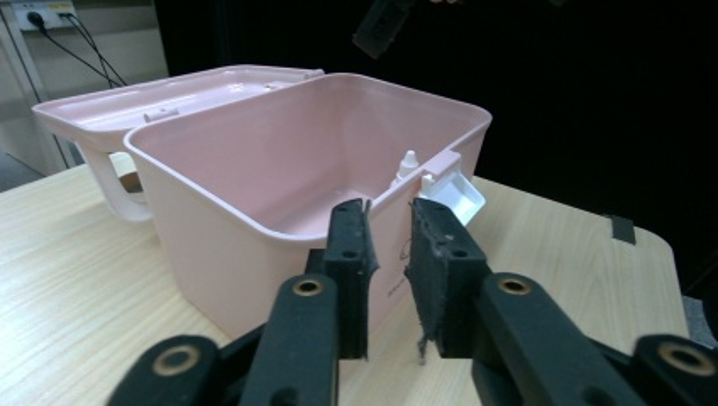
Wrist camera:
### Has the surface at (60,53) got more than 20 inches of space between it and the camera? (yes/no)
yes

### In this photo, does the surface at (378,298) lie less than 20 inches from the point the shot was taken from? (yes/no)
yes

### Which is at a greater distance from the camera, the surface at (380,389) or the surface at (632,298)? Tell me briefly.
My answer is the surface at (632,298).

